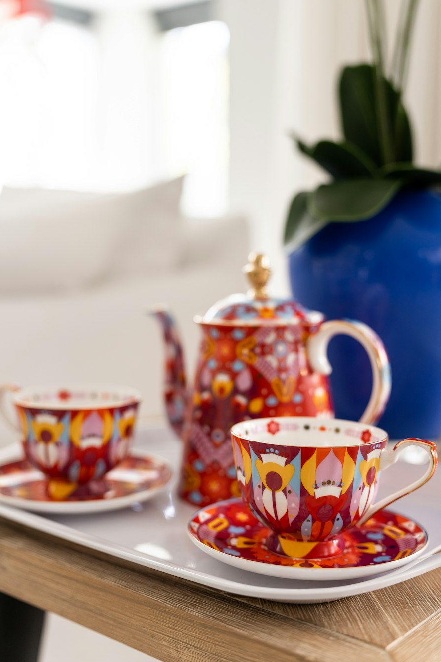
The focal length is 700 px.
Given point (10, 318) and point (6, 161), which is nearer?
point (10, 318)

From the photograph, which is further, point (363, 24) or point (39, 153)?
point (39, 153)

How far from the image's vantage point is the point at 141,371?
110cm

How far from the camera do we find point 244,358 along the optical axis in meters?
0.53

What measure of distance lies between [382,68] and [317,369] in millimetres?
474

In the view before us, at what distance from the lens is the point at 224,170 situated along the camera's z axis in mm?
4390

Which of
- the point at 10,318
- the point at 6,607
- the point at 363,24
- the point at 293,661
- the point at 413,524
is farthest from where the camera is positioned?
the point at 363,24

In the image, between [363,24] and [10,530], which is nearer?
[10,530]

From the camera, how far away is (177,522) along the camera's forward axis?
19.7 inches

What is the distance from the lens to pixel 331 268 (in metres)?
0.77

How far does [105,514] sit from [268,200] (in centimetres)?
134

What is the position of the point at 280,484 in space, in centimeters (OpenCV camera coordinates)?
(3, 8, 37)

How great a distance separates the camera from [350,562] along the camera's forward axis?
0.38 meters

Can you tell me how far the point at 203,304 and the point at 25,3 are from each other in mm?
3264

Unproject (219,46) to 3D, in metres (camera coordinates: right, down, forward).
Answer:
(-0.01, -1.73, 4.30)

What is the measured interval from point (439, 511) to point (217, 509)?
18 centimetres

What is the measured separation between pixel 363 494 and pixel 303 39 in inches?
58.9

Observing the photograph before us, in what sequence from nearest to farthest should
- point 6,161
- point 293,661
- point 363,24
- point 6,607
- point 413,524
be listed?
1. point 293,661
2. point 413,524
3. point 6,607
4. point 363,24
5. point 6,161

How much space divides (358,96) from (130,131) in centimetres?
416

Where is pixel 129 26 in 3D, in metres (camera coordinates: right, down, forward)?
(-0.60, -2.02, 4.68)

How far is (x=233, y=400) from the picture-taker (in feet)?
1.72

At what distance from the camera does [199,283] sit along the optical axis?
4.00 feet

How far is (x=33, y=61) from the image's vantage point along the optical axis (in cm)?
418
